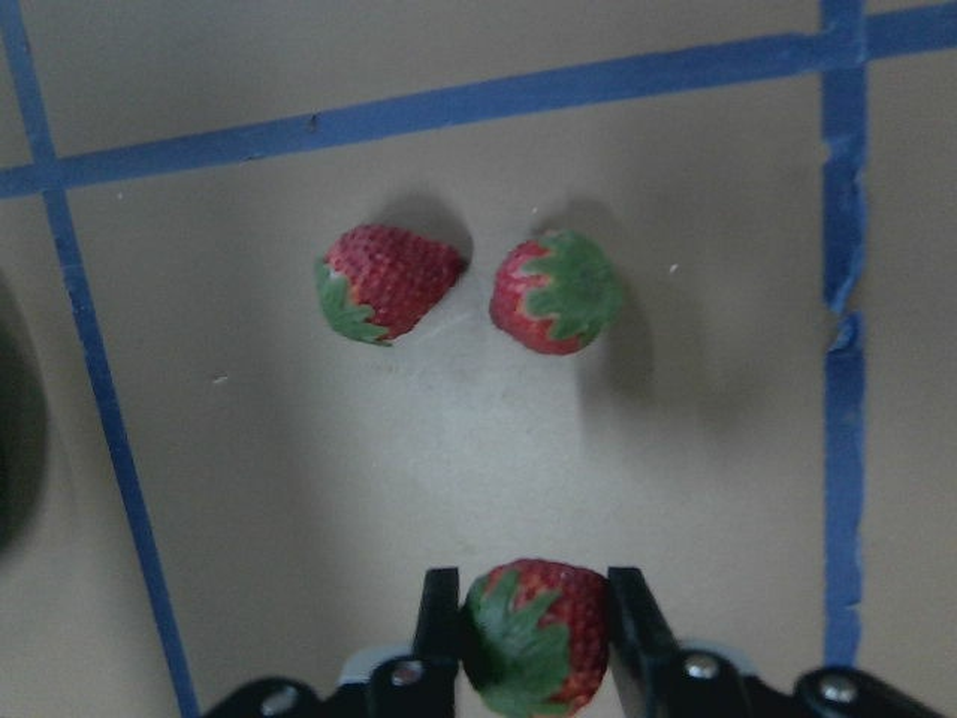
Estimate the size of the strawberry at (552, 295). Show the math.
Physical size ≈ 3.0 cm
Edges: (514, 337), (597, 247)
Size in pixels = √((597 − 514)² + (337 − 247)²) = 122 px
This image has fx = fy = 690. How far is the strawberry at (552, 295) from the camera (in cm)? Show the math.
Distance = focal length × physical size / size in pixels = 690 × 3.0 / 122 = 17.0 cm
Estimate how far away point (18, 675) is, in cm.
30.5
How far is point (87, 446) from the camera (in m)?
0.256
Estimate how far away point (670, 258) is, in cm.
18.3
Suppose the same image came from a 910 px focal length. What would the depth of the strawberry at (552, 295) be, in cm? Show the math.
Distance = focal length × physical size / size in pixels = 910 × 3.0 / 122 = 22.4 cm
